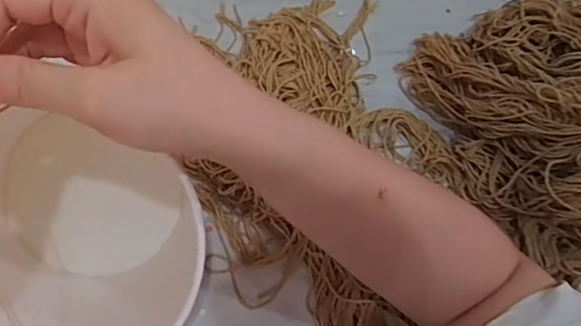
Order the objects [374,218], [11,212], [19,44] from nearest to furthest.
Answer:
[19,44], [374,218], [11,212]

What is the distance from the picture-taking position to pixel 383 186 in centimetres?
30.3

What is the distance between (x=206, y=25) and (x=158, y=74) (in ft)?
0.954

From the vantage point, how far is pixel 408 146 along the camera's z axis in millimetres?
475

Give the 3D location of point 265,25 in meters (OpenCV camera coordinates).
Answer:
(-0.023, -0.124, 0.488)

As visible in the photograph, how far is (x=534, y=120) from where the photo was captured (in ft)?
1.380

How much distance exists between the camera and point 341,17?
51.5 centimetres

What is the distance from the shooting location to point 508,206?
444mm

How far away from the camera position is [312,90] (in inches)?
18.48

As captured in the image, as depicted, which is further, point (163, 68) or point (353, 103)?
point (353, 103)

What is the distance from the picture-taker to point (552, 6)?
1.476ft

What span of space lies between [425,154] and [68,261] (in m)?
0.295

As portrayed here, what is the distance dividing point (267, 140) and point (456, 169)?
261 mm

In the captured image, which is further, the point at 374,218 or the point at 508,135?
the point at 508,135

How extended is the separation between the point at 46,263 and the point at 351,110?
268 mm

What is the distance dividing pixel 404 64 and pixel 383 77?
0.022 m

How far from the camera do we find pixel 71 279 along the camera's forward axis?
0.407 meters

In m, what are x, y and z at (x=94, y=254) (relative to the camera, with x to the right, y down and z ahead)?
(-0.147, 0.068, 0.418)

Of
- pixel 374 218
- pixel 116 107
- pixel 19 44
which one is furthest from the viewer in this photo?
pixel 374 218

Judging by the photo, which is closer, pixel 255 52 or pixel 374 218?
pixel 374 218

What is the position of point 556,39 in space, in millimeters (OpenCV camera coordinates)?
(213, -100, 449)

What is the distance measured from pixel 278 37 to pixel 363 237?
0.231 metres

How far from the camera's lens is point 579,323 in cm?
33.0
